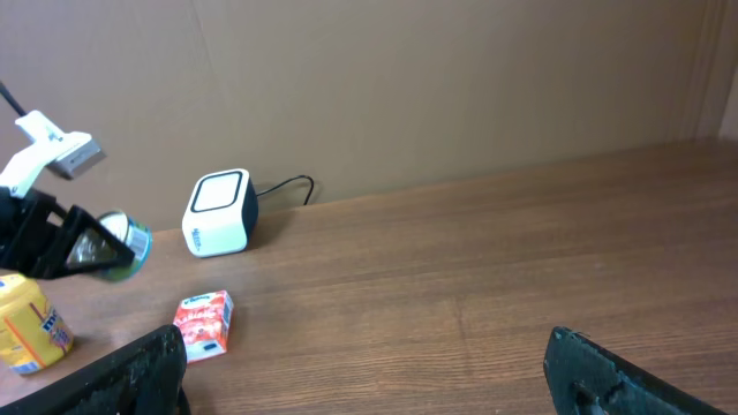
> How much reach is still needed along the approach axis to get level with the can located at (37, 338)?
~0.21 m
> Determine how far the end effector tips are from the red carton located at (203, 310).
~0.33 m
> how much left or right till im lined up with the can located at (37, 338)
0.34 m to the left
